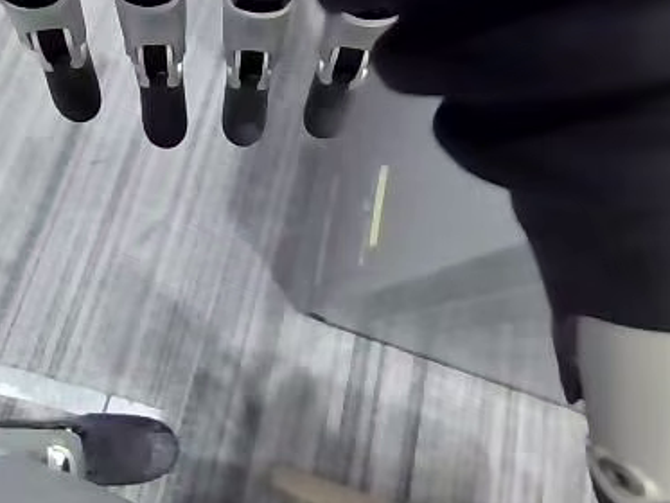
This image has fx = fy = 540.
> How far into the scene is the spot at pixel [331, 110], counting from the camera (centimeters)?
approx. 15.5 cm
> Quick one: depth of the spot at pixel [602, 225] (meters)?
approx. 0.061 m
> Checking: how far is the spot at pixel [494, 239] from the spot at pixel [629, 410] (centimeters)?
approx. 38.5 cm
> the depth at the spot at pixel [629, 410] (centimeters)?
approx. 7.5 cm
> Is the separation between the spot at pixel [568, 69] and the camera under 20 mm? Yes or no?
no
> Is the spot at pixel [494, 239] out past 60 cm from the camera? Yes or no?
no
